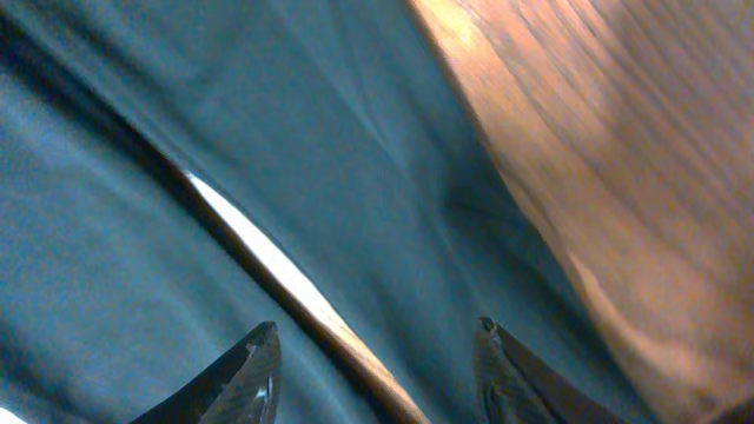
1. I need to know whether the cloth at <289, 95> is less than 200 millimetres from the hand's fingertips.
yes
